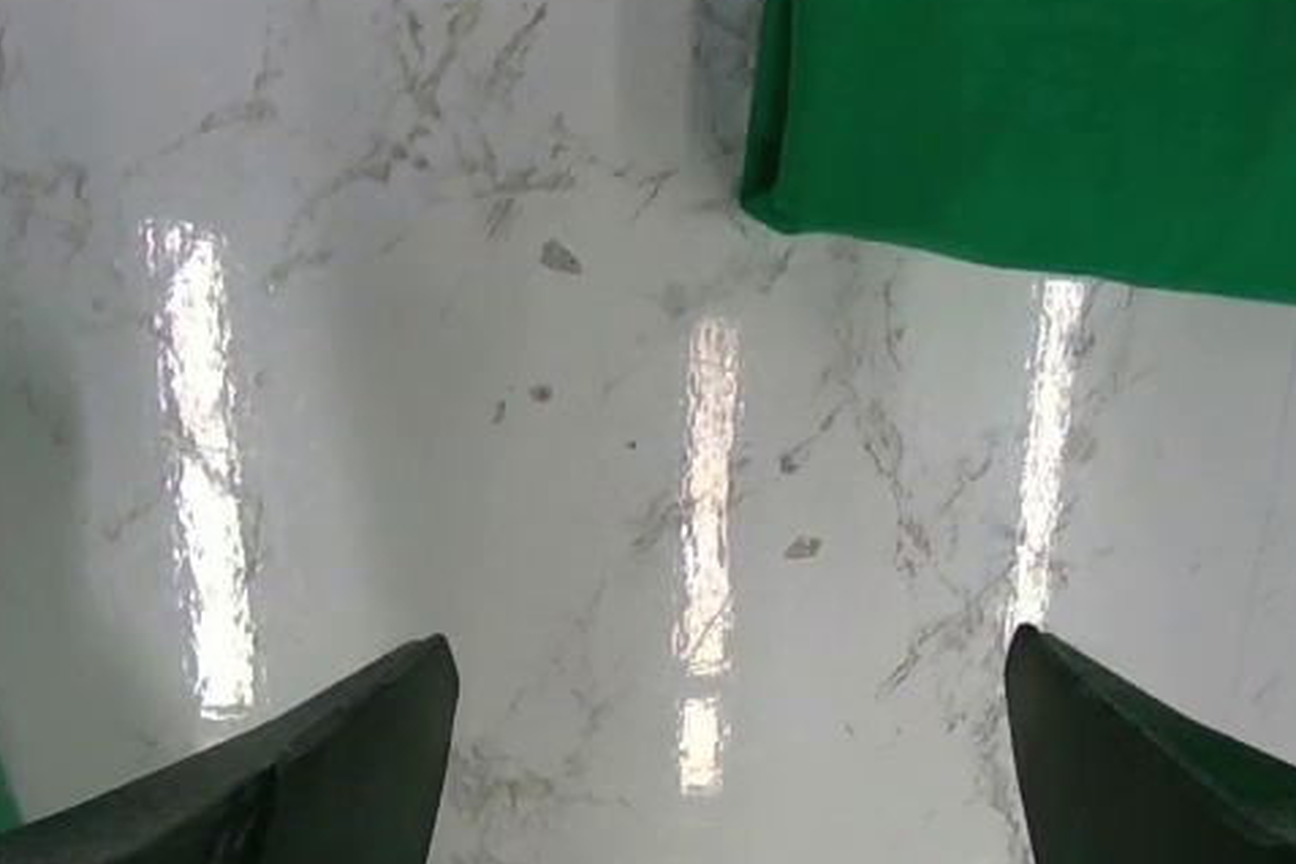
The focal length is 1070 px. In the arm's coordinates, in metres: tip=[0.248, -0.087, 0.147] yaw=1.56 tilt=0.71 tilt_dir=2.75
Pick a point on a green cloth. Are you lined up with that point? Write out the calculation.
Green cloth: at (1221, 82)
Going straight down, the gripper lands at: (570, 486)
Gap right in the image ≈ 0.175 m
Gap up in the image ≈ 0.103 m
Image right, in the arm's axes = (cos(yaw), sin(yaw)) = (cos(1.56), sin(1.56)) = (0.011, 1.000)
Image up, in the arm's axes = (-sin(yaw), cos(yaw)) = (-1.000, 0.011)
Move = gap right · image right + gap up · image up = 0.175 · (0.011, 1.000) + 0.103 · (-1.000, 0.011) = (-0.101, 0.176) m
Target = tip + move = (0.248, -0.087) + (-0.101, 0.176) = (0.147, 0.089) m
Length of the move = √((-0.101)² + 0.176²) = 0.203 m
Lined up (within 0.02 m)? 0.203 ≥ 0.02, so no
